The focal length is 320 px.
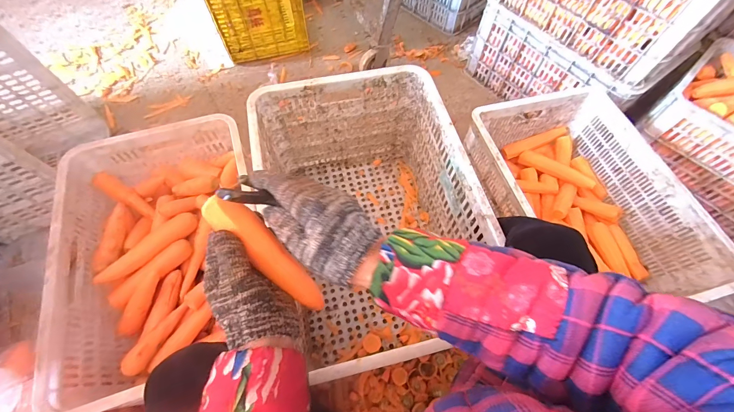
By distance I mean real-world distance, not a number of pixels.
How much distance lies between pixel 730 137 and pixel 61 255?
1.43 meters

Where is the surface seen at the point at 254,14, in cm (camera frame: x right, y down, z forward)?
(-37.2, -63.3, 105.8)

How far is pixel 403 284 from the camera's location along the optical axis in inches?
10.19

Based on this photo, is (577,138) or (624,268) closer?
(624,268)

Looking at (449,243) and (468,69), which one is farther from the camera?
(468,69)

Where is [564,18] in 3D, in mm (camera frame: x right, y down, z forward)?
(519, -493, 841)

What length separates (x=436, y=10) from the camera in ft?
4.23

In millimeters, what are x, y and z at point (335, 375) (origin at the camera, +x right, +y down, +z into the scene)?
(-45, 245, 461)

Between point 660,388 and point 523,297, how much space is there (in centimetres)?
8.3

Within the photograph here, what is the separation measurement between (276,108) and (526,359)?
717mm

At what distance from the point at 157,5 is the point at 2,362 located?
1.45 metres

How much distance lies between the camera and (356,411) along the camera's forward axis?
2.304 feet

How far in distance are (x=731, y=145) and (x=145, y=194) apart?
1.39 meters

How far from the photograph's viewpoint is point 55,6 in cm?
137.3

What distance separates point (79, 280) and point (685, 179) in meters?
1.46

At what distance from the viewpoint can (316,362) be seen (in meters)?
0.75

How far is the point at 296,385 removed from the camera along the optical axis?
0.27 m

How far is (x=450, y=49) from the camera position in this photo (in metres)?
1.27

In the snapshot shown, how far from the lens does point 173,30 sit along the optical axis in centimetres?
130.5

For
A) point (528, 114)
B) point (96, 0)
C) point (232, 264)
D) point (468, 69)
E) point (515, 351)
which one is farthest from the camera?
point (96, 0)

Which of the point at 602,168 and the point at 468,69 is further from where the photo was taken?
the point at 468,69

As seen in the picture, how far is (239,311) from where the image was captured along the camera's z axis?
0.27 metres

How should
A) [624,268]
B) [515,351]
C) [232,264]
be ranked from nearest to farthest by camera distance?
[515,351], [232,264], [624,268]
